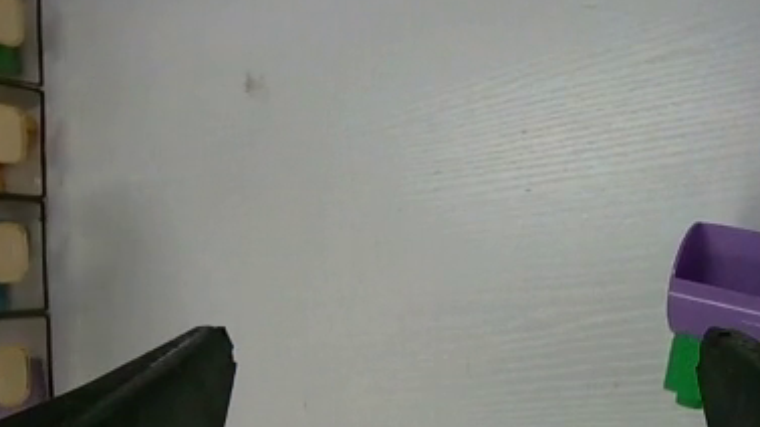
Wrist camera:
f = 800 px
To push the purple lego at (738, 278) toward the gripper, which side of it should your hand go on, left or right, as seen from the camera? right
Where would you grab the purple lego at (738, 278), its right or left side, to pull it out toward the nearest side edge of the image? right
